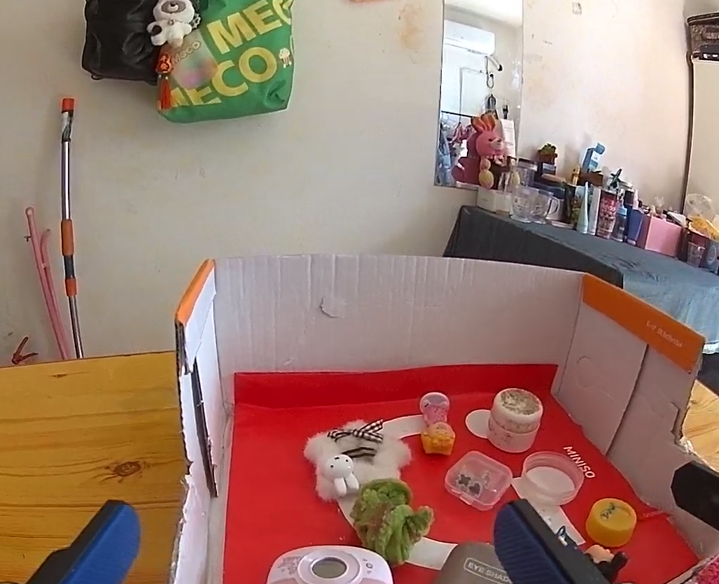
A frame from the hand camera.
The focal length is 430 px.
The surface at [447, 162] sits 127.9 cm from the camera.
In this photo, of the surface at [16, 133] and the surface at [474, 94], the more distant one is the surface at [474, 94].
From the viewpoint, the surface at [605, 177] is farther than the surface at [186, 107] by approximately 36.3 cm.
